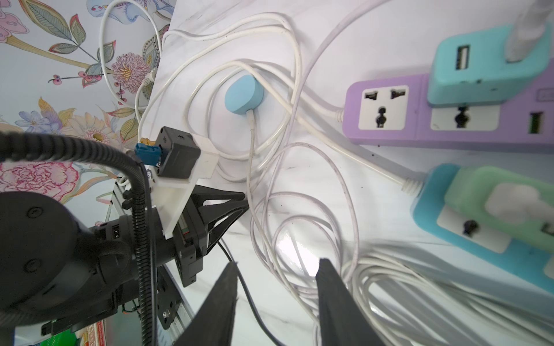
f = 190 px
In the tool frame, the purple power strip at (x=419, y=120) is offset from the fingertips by 11.1 centimetres to the right, 5.2 centimetres up and 8.3 centimetres forward.
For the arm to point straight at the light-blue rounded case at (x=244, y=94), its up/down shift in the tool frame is 5.1 centimetres up.
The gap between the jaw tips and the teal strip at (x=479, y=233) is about 13.6 centimetres.
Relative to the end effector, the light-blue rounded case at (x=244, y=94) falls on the left.
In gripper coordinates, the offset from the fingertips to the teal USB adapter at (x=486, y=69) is 10.8 centimetres to the right, 8.5 centimetres up and 4.6 centimetres forward.
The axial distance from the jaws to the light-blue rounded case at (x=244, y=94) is 22.0 centimetres.
